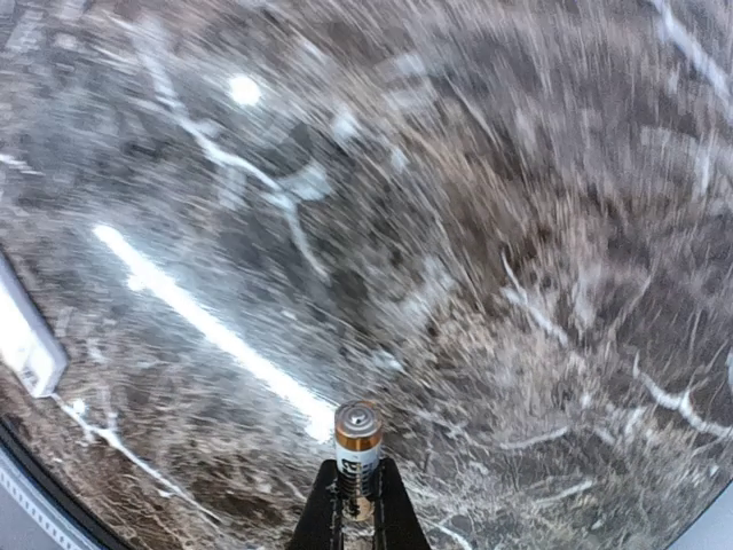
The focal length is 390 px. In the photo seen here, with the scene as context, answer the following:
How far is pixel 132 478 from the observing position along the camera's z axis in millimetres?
239

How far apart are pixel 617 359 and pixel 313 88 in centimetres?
22.0

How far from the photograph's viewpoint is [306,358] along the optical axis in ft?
0.67

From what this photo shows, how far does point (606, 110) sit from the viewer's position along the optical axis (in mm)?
165

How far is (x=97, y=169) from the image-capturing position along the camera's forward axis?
0.669 feet

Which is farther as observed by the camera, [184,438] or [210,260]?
[184,438]

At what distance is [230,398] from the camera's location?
21.5 cm

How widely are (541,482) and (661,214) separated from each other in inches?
6.80

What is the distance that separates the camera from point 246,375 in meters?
0.21

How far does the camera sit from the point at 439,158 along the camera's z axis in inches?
7.12

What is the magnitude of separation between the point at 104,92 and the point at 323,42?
0.14 metres

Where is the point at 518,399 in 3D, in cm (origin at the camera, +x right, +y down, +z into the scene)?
(8.8, 6.7, 19.4)

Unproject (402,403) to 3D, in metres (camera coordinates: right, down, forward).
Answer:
(0.025, 0.069, 0.202)

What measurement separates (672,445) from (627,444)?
0.04 m

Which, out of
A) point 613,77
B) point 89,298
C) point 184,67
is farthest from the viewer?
point 89,298

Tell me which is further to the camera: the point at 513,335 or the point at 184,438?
the point at 184,438

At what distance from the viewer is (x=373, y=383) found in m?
0.20

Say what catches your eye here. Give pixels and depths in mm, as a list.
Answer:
- tiny cylindrical battery (357, 441): 79 mm
- remote control (23, 332): 213 mm
